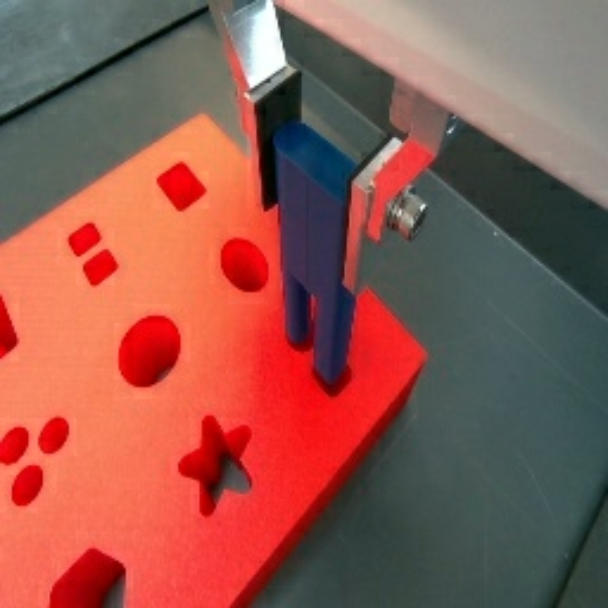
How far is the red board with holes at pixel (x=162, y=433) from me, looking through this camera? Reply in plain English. The distance between the camera and the red board with holes at pixel (x=162, y=433) comes out to 7.6 inches.
